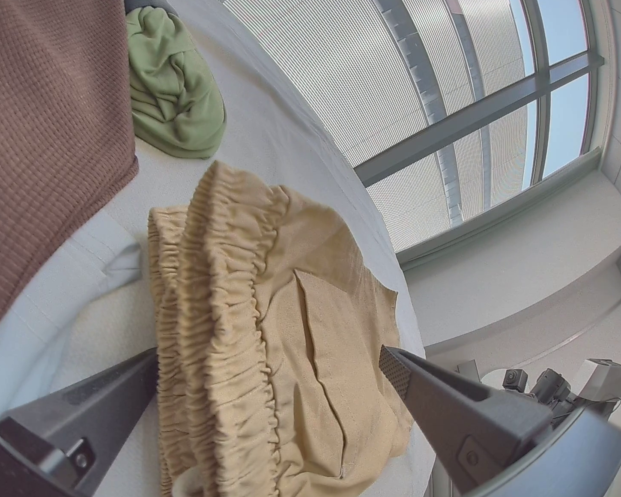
**I'd like to know how much farther the point at (413, 146) is than the point at (418, 64) from where the camera is.**
375 mm.

**I'd like to know how much farther the point at (466, 141) is than the point at (263, 141) from where the camera is.**
1035 mm.

**I'd like to know how much farther the point at (475, 273) is than the point at (312, 97) from where the camera is.**
749 mm.

